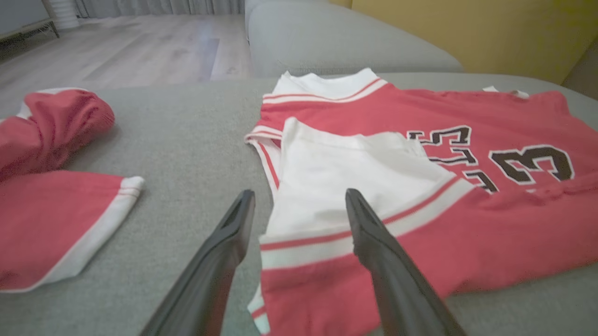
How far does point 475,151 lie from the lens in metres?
0.213

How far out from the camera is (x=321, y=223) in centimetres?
13.6

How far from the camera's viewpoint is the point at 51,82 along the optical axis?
3.951 feet

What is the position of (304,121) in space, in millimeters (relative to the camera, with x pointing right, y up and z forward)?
(6, 58, 232)

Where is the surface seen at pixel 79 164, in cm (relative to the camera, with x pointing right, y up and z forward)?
(-18.8, 1.3, 18.7)

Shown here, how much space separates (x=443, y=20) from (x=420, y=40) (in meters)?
0.116

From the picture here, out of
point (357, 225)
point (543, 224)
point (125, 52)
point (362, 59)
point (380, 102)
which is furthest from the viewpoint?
point (125, 52)

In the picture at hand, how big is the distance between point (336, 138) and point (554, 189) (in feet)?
0.611

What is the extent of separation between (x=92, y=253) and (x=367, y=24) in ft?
3.114

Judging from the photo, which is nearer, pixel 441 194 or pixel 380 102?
pixel 441 194

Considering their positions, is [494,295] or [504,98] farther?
[504,98]

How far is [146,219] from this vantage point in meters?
0.152

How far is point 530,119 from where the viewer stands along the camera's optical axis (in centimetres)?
25.6

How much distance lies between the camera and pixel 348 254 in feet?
0.426

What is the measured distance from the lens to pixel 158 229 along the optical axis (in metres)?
0.147

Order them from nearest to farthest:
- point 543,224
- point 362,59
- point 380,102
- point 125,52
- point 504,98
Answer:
point 543,224 → point 380,102 → point 504,98 → point 362,59 → point 125,52

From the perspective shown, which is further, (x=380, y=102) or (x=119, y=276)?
(x=380, y=102)

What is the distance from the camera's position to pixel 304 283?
0.119 metres

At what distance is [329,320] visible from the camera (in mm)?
112

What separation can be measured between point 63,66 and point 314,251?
2131mm

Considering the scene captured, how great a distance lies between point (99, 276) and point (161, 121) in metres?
0.170

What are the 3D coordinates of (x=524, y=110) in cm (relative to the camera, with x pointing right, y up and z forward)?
(29.2, 8.9, 28.3)

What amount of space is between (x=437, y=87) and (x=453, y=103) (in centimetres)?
8.0
